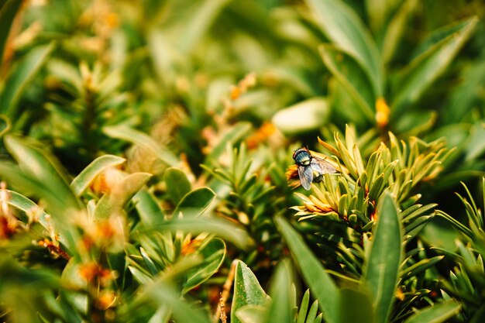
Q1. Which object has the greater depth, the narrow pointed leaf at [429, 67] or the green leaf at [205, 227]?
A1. the narrow pointed leaf

